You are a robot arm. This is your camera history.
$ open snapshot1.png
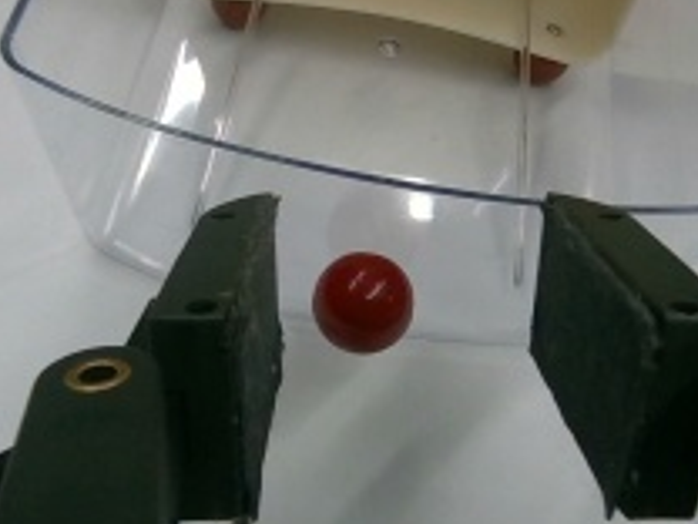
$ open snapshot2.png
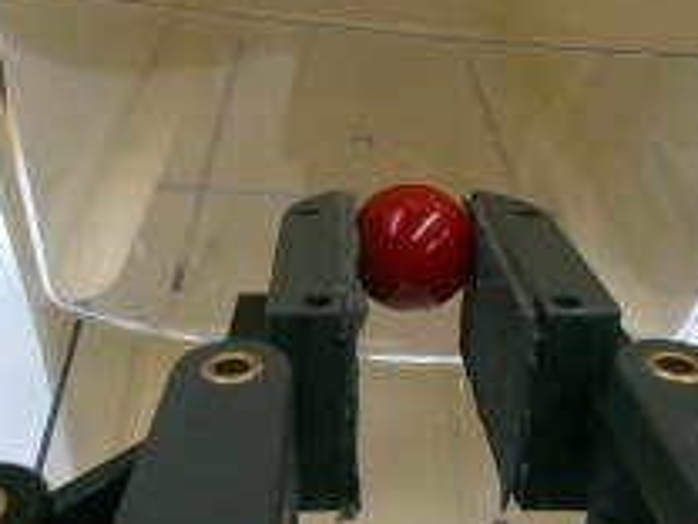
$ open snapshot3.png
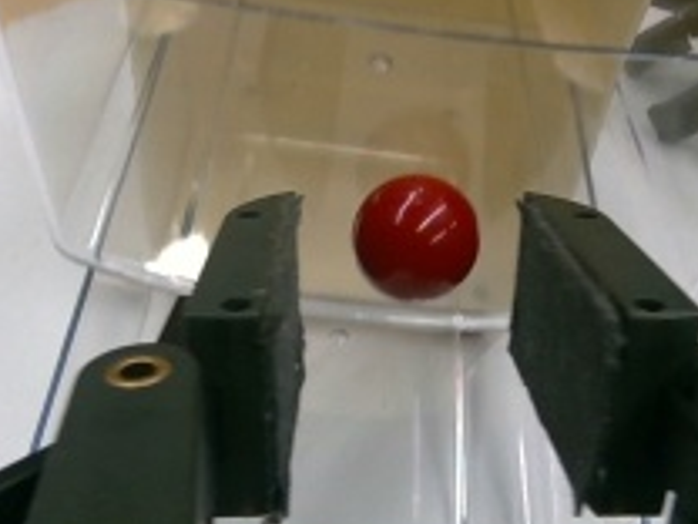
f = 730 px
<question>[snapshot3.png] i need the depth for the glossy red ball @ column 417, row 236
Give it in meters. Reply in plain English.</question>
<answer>It's 0.112 meters away.</answer>
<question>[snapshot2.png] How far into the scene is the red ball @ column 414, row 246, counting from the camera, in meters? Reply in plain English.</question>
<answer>The camera is 0.106 meters from the red ball @ column 414, row 246.</answer>
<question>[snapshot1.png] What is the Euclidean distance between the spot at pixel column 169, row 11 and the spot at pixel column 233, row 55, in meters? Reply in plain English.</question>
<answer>My estimate is 0.024 meters.</answer>
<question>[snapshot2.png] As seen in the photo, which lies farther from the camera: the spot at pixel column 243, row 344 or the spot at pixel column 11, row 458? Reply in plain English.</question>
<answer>The spot at pixel column 11, row 458 sits farther back.</answer>
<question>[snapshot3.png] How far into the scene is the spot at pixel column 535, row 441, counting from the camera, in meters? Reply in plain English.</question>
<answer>Around 0.231 meters.</answer>
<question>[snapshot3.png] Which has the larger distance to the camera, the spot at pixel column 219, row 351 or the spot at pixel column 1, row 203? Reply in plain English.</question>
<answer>The spot at pixel column 1, row 203 is deeper.</answer>
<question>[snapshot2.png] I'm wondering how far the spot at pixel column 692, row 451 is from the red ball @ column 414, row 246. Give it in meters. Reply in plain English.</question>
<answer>It's about 0.052 meters.</answer>
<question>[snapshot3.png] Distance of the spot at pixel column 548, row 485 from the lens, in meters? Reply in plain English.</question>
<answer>Maybe 0.219 meters.</answer>
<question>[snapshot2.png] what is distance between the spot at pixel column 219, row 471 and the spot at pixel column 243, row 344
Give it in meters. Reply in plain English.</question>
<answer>The distance is about 0.020 meters.</answer>
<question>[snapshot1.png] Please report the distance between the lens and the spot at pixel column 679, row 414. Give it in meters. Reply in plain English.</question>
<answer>The camera is 0.077 meters from the spot at pixel column 679, row 414.</answer>
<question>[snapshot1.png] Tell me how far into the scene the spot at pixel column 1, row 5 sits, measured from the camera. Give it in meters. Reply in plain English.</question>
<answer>0.219 meters.</answer>
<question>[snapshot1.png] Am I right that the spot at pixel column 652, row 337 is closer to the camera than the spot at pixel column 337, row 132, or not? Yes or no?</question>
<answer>yes</answer>
